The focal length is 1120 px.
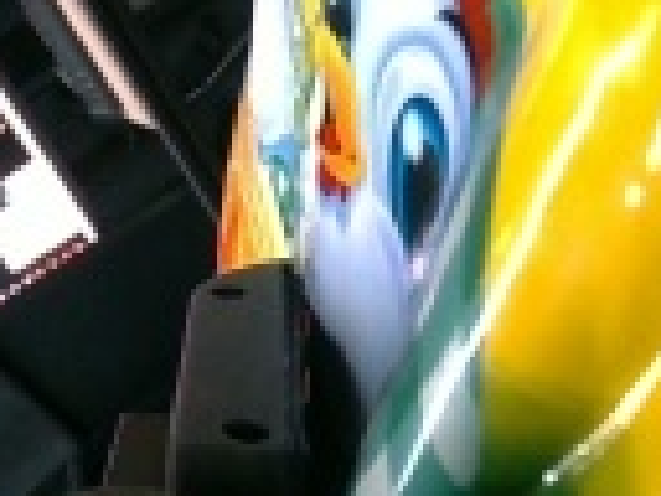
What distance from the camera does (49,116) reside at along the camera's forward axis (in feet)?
5.623

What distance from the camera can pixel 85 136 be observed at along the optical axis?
5.867ft

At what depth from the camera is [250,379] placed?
0.095 m

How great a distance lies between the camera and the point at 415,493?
6.9 cm

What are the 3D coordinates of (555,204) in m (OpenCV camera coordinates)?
(0.012, -0.002, 0.059)

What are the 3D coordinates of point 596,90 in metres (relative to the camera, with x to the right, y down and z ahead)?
(0.013, -0.008, 0.057)

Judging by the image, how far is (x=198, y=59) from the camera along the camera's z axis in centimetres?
196.8

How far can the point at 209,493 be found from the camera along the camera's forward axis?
0.281 ft

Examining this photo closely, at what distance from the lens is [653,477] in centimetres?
5.9

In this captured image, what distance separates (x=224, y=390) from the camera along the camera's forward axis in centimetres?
9.4

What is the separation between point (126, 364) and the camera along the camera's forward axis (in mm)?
1971
